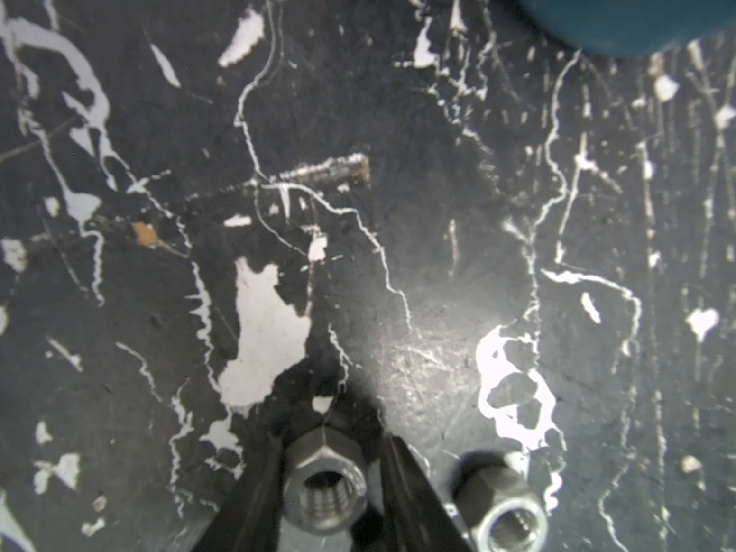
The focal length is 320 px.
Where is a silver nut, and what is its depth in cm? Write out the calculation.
Pixel: (324, 484)
Opposite edges: (283, 481), (366, 481)
Span in pixels = 366 - 283 = 83 px
Real span: about 2.2 cm
Depth = focal length * real span / span in pixels = 320 * 2.2 / 83 = 8.5 cm
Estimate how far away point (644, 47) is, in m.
0.078
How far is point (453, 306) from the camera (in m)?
0.090
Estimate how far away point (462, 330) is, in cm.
9.1
